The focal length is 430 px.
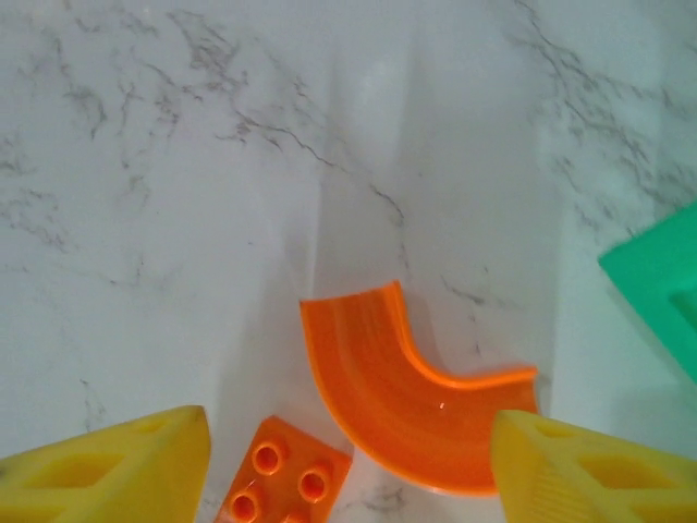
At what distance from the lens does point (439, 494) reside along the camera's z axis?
0.13m

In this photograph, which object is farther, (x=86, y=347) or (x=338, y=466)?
(x=86, y=347)

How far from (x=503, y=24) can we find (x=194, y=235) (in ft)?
0.45

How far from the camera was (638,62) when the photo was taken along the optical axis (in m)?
0.14

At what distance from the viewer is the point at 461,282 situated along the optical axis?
0.14 meters

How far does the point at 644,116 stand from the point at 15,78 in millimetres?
249

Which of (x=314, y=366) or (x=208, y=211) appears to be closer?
(x=314, y=366)

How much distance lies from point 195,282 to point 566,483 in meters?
0.13

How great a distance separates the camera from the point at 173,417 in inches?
3.26

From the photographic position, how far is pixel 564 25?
15.1 centimetres

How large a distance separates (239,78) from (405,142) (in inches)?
2.81

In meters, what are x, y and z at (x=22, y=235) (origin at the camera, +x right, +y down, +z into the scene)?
(-0.132, -0.012, 0.171)

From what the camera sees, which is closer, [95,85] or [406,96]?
[406,96]

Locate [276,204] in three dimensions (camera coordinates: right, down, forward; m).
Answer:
(-0.026, -0.022, 0.157)

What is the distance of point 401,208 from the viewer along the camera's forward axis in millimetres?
150

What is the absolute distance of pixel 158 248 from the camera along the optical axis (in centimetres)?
16.1

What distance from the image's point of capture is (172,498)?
7.5 cm
